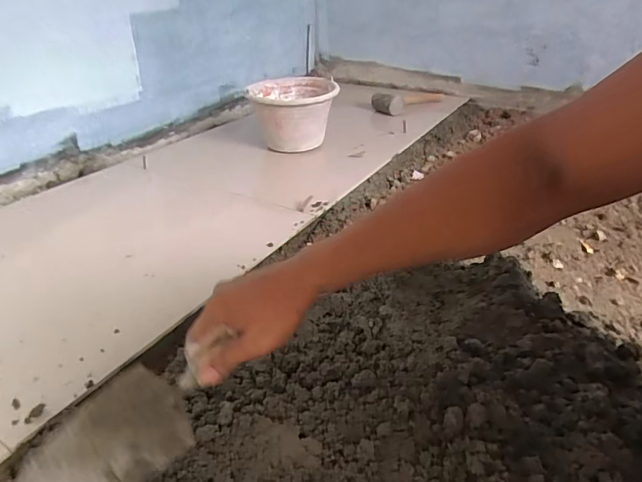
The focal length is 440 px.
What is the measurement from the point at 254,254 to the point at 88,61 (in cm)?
66.4

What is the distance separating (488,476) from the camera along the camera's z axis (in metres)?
0.416

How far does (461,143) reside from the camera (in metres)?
1.423

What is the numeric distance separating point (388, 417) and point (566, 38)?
5.152 feet

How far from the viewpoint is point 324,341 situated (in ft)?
1.961

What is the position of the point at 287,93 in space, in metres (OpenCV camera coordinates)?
(-0.095, -0.421, 1.261)

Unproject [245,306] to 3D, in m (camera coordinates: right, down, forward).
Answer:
(-0.064, 0.056, 0.377)

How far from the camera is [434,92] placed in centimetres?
174.3

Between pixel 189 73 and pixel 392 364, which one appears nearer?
pixel 392 364

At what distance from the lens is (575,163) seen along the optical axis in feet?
1.107

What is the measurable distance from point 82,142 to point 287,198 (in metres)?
0.550

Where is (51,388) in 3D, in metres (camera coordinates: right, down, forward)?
(-0.318, 0.174, 0.523)

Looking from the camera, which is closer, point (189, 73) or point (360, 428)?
point (360, 428)

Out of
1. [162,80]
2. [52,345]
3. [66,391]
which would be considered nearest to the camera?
[66,391]

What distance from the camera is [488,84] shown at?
170.2 cm

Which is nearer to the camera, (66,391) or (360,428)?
(360,428)

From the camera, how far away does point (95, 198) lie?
3.592ft

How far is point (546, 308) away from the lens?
23.80 inches

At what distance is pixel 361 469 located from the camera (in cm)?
43.2

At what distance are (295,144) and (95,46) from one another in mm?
546

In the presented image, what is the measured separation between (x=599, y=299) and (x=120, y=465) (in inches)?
28.97

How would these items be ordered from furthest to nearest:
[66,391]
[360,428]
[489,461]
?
[66,391], [360,428], [489,461]

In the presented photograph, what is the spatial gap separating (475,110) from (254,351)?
5.011 ft
